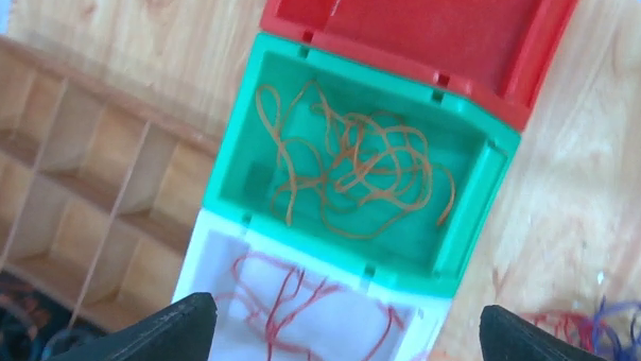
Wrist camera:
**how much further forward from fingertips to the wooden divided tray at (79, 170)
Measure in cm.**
approx. 23.6cm

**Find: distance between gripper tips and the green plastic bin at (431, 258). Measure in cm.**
approx. 18.0cm

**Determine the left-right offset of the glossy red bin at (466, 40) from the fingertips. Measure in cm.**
8.3cm to the right

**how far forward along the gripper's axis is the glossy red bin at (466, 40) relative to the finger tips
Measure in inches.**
approx. 9.9in

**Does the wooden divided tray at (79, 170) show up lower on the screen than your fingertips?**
no

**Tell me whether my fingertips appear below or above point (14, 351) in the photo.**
above

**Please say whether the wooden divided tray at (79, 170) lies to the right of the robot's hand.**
no

